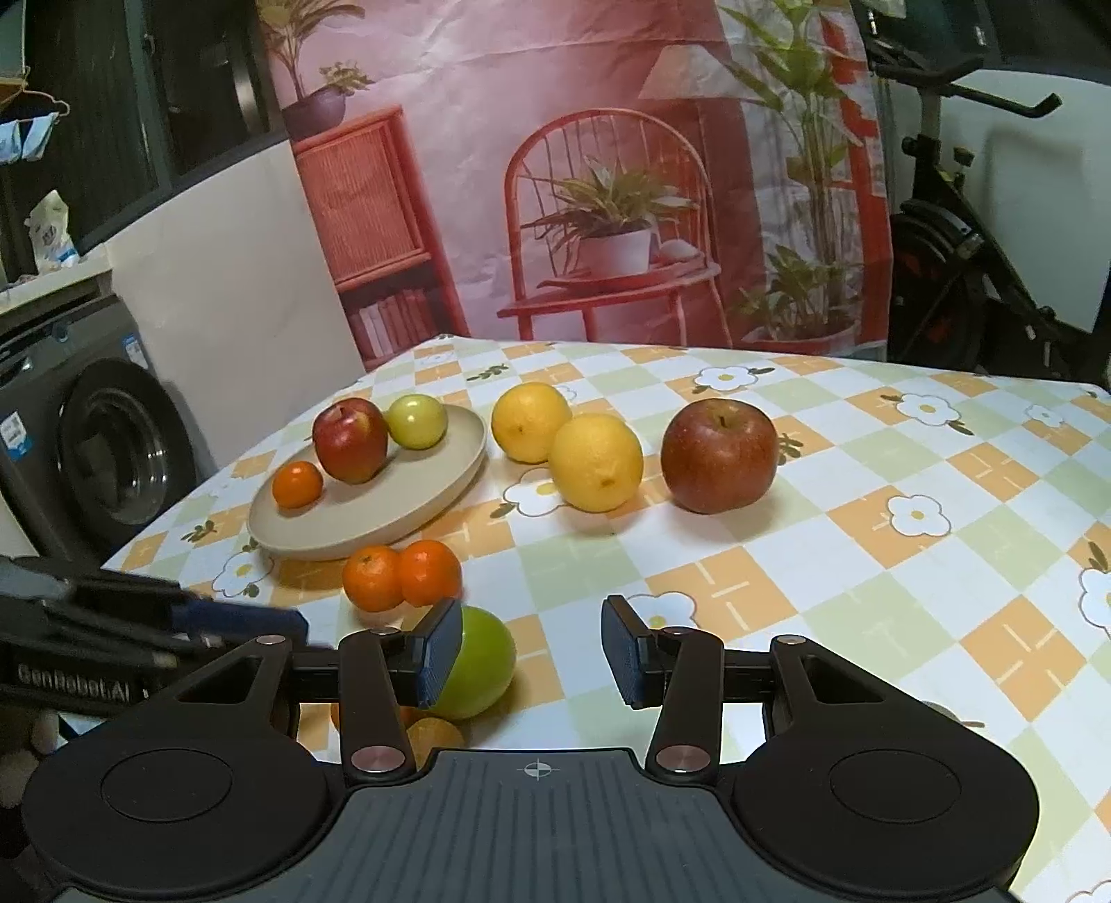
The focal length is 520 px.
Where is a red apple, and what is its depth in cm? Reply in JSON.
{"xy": [719, 453], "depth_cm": 25.0}
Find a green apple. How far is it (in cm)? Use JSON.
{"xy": [480, 675], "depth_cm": 18.9}
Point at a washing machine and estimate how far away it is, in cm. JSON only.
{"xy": [94, 440], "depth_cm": 95.4}
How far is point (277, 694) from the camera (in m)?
0.07
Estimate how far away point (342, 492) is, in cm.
39.1
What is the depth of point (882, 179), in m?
0.85
